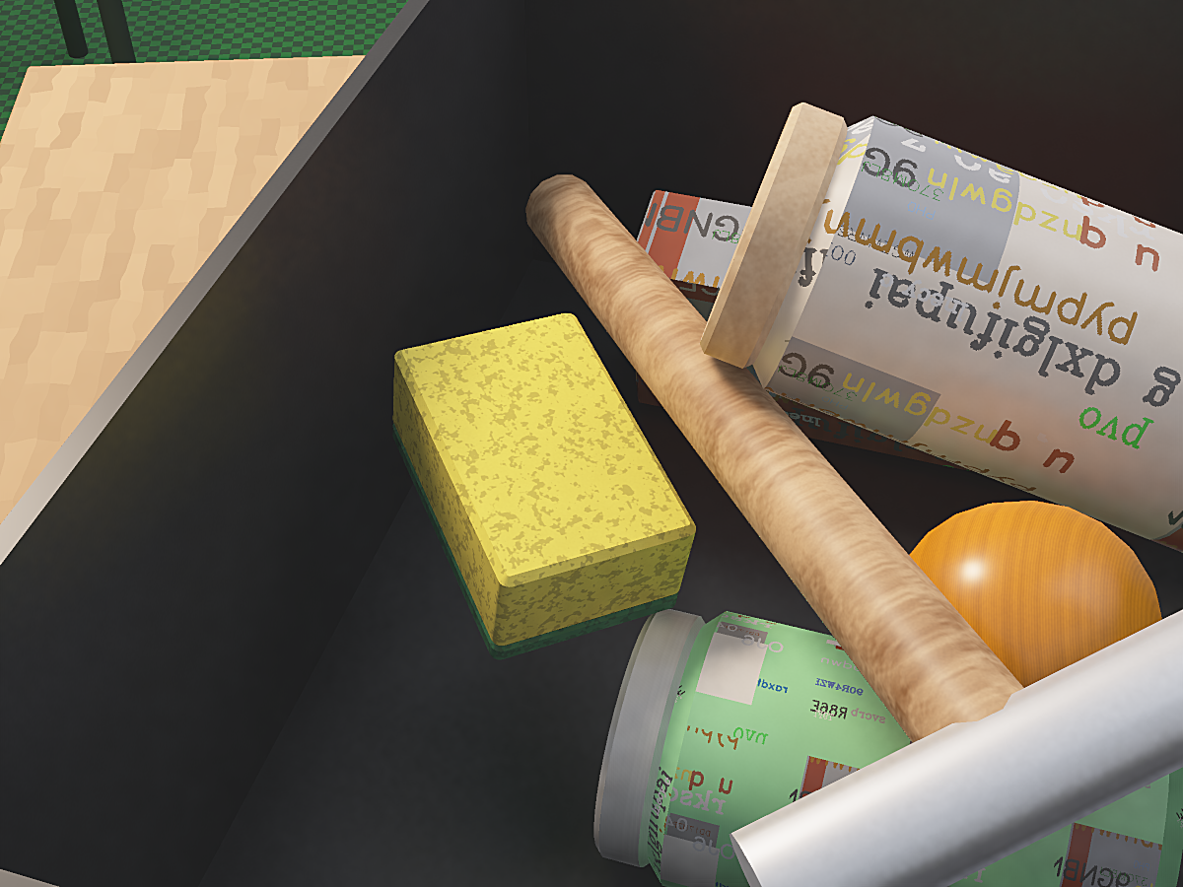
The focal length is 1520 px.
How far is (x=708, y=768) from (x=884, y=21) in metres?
0.277

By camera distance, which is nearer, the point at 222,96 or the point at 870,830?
the point at 870,830

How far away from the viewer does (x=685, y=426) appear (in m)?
0.405

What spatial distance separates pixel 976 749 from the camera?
287mm

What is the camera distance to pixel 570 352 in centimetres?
43.6

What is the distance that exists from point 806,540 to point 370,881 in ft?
0.595

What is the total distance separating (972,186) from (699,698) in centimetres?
14.6

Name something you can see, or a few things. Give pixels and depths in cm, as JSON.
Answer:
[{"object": "jar", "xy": [965, 316], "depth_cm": 36.0}]

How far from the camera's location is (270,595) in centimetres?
44.8

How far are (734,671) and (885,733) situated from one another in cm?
4.2

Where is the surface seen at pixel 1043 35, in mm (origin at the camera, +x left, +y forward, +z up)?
(-153, 514, 138)

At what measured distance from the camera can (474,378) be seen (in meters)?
0.425

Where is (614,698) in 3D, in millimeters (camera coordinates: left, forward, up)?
(-7, 488, -82)

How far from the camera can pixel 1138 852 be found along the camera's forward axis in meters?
0.369

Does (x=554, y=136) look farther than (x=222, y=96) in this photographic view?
No

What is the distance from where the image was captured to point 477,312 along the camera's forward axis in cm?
58.8

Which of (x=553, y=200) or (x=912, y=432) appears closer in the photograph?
(x=912, y=432)

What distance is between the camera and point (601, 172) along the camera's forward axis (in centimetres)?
60.7
